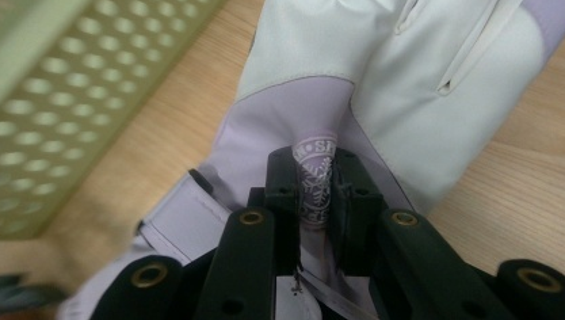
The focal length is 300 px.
1. Check whether the distance from the camera to the surface at (537, 155) exceeds 95 millimeters. Return JSON.
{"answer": true}
2. How far from the camera would you say the surface at (557, 143) is? I need it in millimetres. Return JSON.
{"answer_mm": 162}
3. quick check: the surface at (497, 179) or the surface at (431, 49) closer to cam? Return JSON.
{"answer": "surface at (431, 49)"}
4. So how far away from us is the surface at (331, 181) in this picture? I need it in millimetres. Return JSON.
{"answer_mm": 89}
5. Which is farther away in this picture, the surface at (294, 221) or the surface at (103, 14)? Return JSON.
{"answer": "surface at (103, 14)"}
6. Taking depth into account, what's the distance between the surface at (497, 179) and the surface at (331, 181)? I need it in millimetres. Return JSON.
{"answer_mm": 128}
7. distance the surface at (537, 155) and the surface at (103, 14)
I need it in millimetres. Return JSON.
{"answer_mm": 260}
